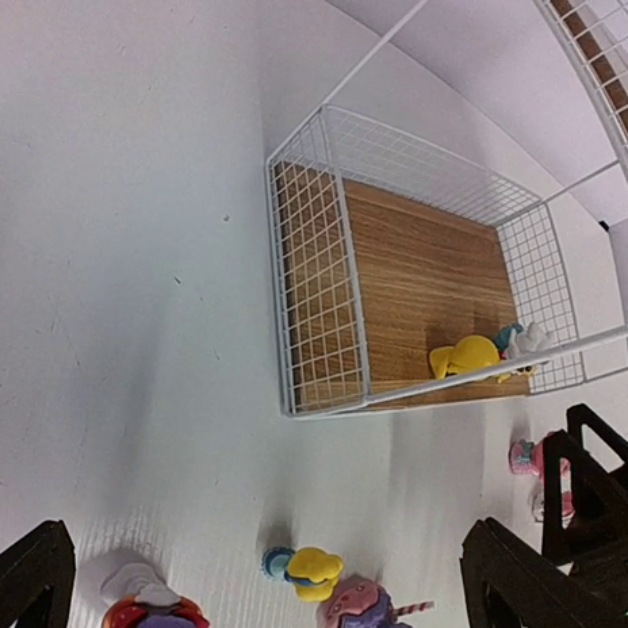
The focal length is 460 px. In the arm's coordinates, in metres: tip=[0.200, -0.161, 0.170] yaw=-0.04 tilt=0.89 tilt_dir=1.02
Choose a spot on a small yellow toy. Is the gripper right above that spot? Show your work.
Small yellow toy: at (310, 571)
Where the gripper would land: (110, 489)
Offset right in the picture: about 0.099 m
Offset up in the picture: about -0.044 m
Picture right, in the arm's axes = (cos(yaw), sin(yaw)) = (cos(-0.04), sin(-0.04)) = (0.999, -0.040)
Picture up, in the arm's axes = (-sin(yaw), cos(yaw)) = (0.040, 0.999)
Move = offset right * picture right + offset up * picture up = 0.099 * (0.999, -0.040) + (-0.044) * (0.040, 0.999) = (0.097, -0.048) m
Goal = tip + move = (0.200, -0.161) + (0.097, -0.048) = (0.297, -0.209) m
Length of the move = sqrt(0.097^2 + (-0.048)^2) = 0.108 m
Lined up (within 0.02 m)? 0.108 >= 0.02, so no
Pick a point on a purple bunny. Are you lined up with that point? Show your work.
Purple bunny: at (371, 615)
Where the gripper would land: (110, 489)
Offset right in the picture: about 0.161 m
Offset up in the picture: about -0.090 m
Picture right, in the arm's axes = (cos(yaw), sin(yaw)) = (cos(-0.04), sin(-0.04)) = (0.999, -0.040)
Picture up, in the arm's axes = (-sin(yaw), cos(yaw)) = (0.040, 0.999)
Move = offset right * picture right + offset up * picture up = 0.161 * (0.999, -0.040) + (-0.090) * (0.040, 0.999) = (0.157, -0.096) m
Goal = tip + move = (0.200, -0.161) + (0.157, -0.096) = (0.357, -0.257) m
Length of the move = sqrt(0.157^2 + (-0.096)^2) = 0.184 m
Lined up (within 0.02 m)? 0.184 >= 0.02, so no
